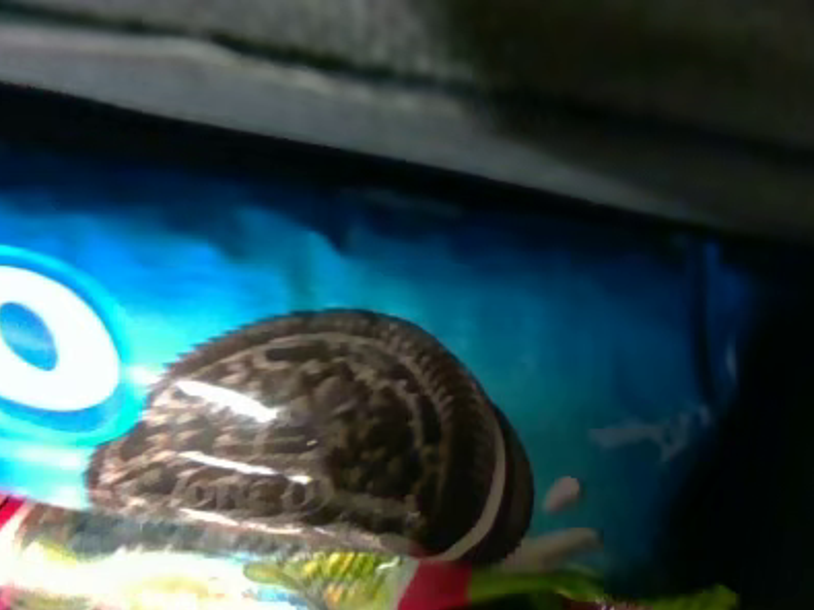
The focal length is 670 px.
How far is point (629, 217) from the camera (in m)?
0.078
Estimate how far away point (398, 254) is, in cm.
7.1
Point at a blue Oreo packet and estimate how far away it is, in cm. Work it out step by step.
Location: (328, 431)
Opposite edges: (243, 521), (289, 178)
Span in pixels = sqrt((289 - 243)^2 + (521 - 178)^2) = 346 px
Actual span: about 3.6 cm
Depth = focal length * actual span / span in pixels = 670 * 3.6 / 346 = 7.0 cm
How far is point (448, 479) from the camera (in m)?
0.072
